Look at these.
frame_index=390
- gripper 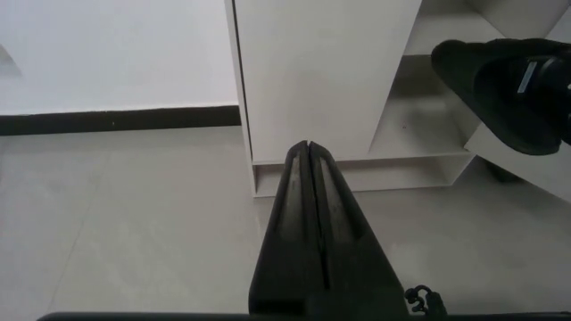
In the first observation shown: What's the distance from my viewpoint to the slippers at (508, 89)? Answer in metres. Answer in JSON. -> {"result_m": 0.381}
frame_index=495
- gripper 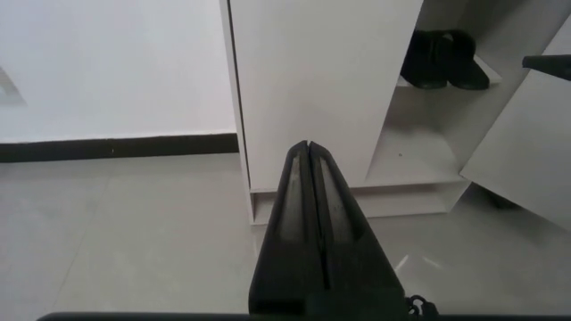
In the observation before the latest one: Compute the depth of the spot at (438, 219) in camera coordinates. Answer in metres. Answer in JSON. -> {"result_m": 0.767}
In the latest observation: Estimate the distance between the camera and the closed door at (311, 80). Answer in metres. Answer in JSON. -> {"result_m": 0.472}
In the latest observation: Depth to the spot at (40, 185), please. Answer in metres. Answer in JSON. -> {"result_m": 0.834}
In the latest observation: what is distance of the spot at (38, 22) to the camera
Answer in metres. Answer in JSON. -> {"result_m": 0.636}
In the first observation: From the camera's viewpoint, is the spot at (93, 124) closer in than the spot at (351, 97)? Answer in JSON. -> {"result": false}
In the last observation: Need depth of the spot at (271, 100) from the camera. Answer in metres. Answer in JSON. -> {"result_m": 0.490}
